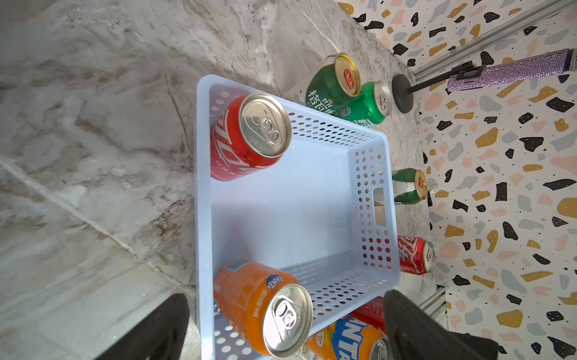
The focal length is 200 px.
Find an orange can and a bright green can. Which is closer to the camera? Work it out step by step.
Orange can: at (265, 304), depth ≈ 16.5 cm
Bright green can: at (369, 108), depth ≈ 30.8 cm
Comparison: 16.5 < 30.8
Closer: orange can
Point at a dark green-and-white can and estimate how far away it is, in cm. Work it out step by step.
Position in the image: (409, 179)
Edges: (393, 187), (427, 184)
Apparent size = √((427 − 393)² + (187 − 184)²) = 34 px
True size ≈ 6.6 cm
Depth = focal length × true size / apparent size = 200 × 6.6 / 34 = 38.8 cm
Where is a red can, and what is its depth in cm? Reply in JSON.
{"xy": [251, 134], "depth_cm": 16.9}
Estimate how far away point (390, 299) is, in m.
0.089
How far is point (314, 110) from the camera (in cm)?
26.4
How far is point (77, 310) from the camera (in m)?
0.177
